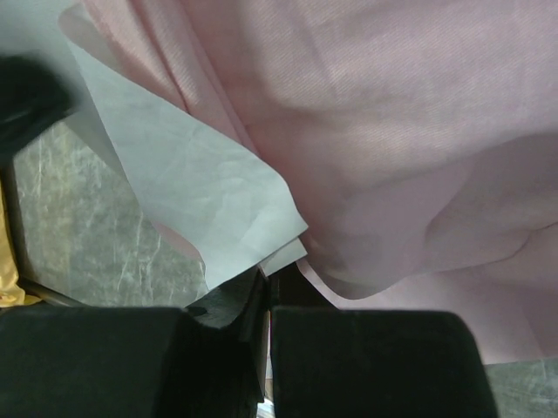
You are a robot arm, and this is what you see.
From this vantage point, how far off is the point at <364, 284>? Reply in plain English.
Roughly 14.9 cm from the viewpoint.
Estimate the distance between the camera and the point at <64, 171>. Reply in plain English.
I'd estimate 36.4 cm.
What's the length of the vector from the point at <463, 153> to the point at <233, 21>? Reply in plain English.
Best guess: 10.3 cm.
